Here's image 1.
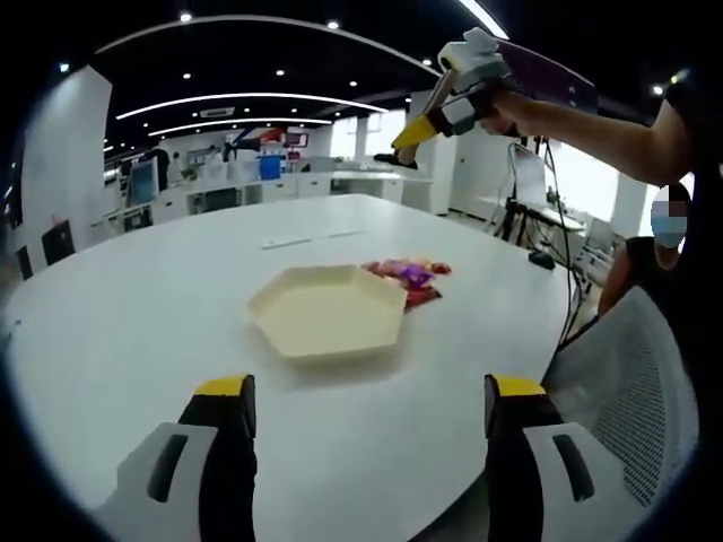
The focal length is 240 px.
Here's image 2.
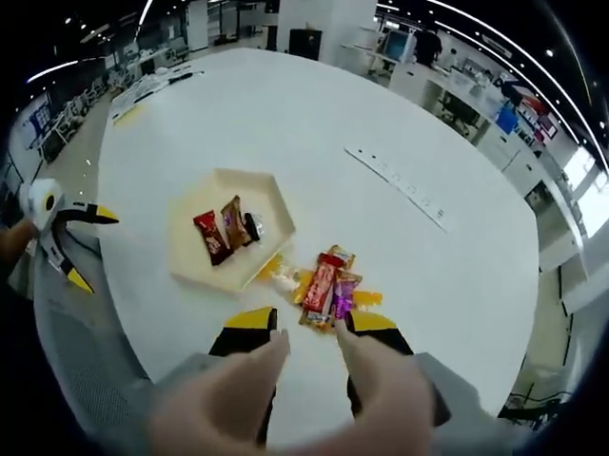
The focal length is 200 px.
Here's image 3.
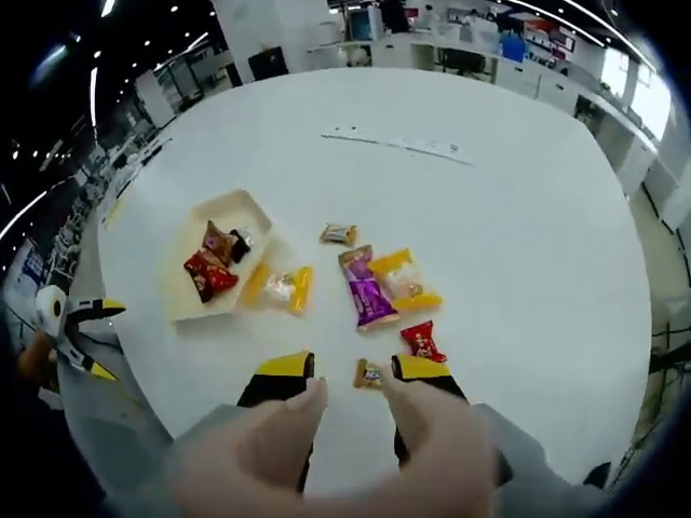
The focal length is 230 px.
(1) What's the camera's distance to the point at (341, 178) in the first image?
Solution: 2.567 m
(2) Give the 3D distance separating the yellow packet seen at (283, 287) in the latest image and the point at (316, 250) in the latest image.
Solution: 0.062 m
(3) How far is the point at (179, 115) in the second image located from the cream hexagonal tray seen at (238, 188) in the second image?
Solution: 0.432 m
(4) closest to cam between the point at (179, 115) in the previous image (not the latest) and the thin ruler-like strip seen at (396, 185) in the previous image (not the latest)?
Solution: the thin ruler-like strip seen at (396, 185) in the previous image (not the latest)
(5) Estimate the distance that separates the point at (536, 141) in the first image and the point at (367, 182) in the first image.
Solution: 2.191 m
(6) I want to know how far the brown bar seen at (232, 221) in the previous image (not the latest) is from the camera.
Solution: 0.274 m
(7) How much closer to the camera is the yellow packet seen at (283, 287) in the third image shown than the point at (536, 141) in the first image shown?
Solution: 0.974 m
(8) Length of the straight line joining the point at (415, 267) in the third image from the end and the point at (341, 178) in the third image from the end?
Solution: 2.437 m
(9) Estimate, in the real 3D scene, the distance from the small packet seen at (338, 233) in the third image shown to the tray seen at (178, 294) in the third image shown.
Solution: 0.244 m
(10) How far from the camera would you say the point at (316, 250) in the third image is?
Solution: 0.269 m
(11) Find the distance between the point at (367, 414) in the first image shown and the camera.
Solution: 0.192 m
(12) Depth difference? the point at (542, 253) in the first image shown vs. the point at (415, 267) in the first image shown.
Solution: 0.180 m
